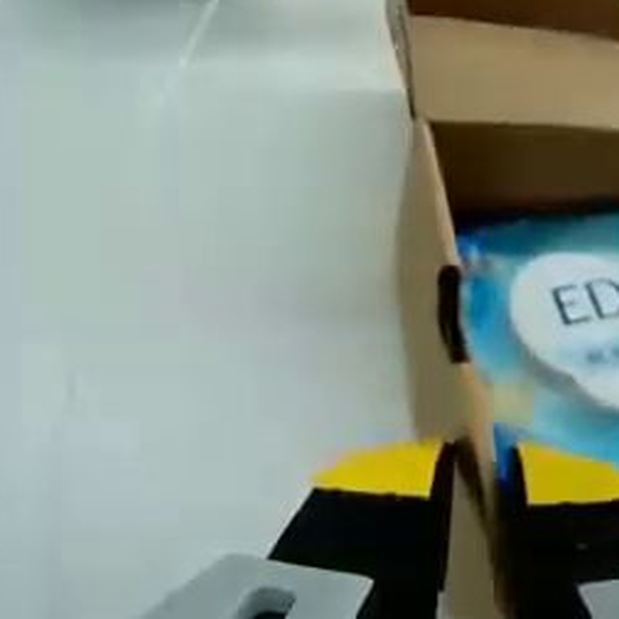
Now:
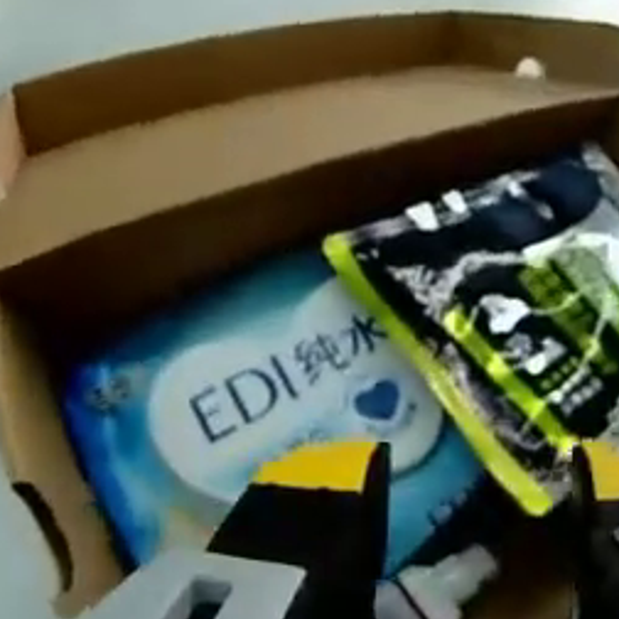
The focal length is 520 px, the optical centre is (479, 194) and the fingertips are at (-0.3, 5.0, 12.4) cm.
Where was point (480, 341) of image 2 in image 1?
out of view
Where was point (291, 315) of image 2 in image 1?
out of view
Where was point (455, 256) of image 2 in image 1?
out of view
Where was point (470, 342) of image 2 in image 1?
out of view
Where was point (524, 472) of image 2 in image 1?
out of view
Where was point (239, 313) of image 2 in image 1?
[595, 237]
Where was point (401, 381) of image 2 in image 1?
out of view
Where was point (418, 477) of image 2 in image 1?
out of view
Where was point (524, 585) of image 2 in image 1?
out of view
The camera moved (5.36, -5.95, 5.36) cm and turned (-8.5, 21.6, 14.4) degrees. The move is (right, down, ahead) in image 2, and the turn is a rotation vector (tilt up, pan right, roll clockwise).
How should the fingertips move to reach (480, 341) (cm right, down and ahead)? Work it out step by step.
Same point in image 1: out of view, so can't triangulate
Depth by eye ≈ 17.3 cm
Right of the camera = (x − centre x) × depth ÷ focal length = (480 − 479) × 17.3 ÷ 520 = 0.0 cm
Down from the camera = (y − centre y) × depth ÷ focal length = (341 − 194) × 17.3 ÷ 520 = 4.9 cm
Offset = (right, down, depth) − fingertips = (0.0, 4.9, 17.3) − (-0.3, 5.0, 12.4) = (0.3, -0.1, 4.9) cm
Would closing now pinch that exact spot? no
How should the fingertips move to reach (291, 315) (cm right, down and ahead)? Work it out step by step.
Same point in image 1: out of view, so can't triangulate
Depth by eye ≈ 17.2 cm
Right of the camera ≈ -6.7 cm
Down from the camera ≈ 4.3 cm
Offset = (right, down, depth) − fingertips = (-6.7, 4.3, 17.2) − (-0.3, 5.0, 12.4) = (-6.4, -0.7, 4.8) cm
Would closing now pinch that exact spot? no
